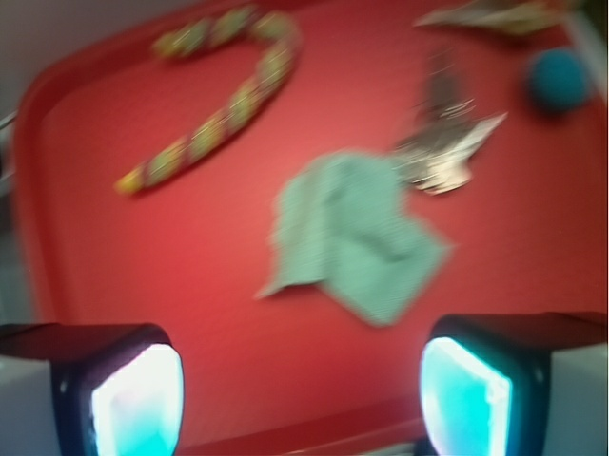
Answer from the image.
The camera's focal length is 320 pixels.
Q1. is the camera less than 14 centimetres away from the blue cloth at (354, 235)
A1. Nope.

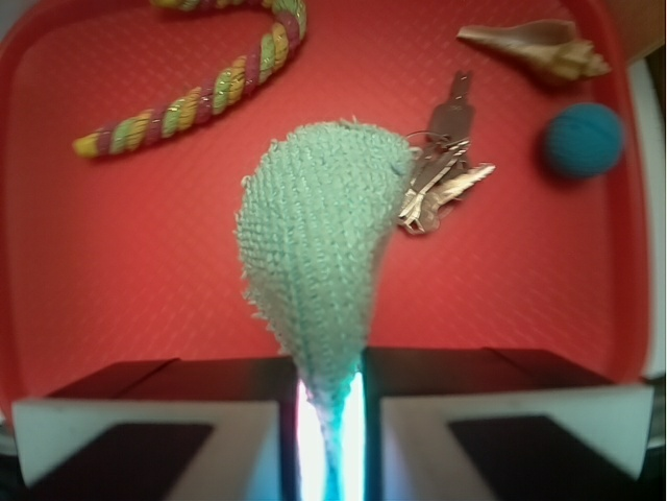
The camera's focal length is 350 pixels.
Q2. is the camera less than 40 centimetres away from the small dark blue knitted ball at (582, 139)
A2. Yep.

